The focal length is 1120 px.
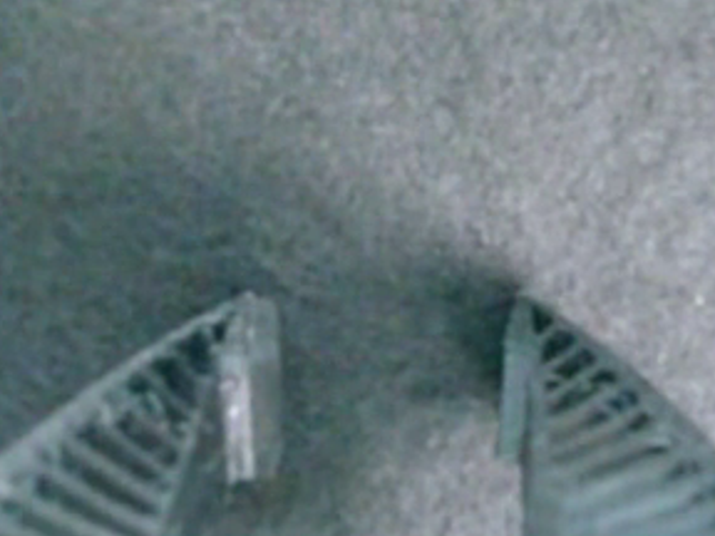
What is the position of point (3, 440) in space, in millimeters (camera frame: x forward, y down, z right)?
(125, 19, -38)

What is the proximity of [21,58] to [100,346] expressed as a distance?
3.3cm

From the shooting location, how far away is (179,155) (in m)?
0.125

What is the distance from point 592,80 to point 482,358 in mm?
34

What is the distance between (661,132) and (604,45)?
0.46 inches

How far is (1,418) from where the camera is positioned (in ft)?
0.409

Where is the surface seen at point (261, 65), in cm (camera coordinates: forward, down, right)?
(12.4, -2.3, -1.1)

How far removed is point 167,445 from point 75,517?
0.037 feet

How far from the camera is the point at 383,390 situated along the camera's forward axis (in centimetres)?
12.8

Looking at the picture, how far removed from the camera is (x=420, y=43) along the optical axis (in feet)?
0.406

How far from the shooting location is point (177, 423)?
0.106 m

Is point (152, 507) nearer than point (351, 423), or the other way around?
point (152, 507)

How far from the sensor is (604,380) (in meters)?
0.110

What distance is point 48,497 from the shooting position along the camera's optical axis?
9.6cm

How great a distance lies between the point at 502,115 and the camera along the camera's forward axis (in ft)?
0.410

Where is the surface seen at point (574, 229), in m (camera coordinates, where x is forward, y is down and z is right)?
(0.126, -0.004, 0.025)

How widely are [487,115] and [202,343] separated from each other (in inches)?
1.59

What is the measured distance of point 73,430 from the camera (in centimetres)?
10.3
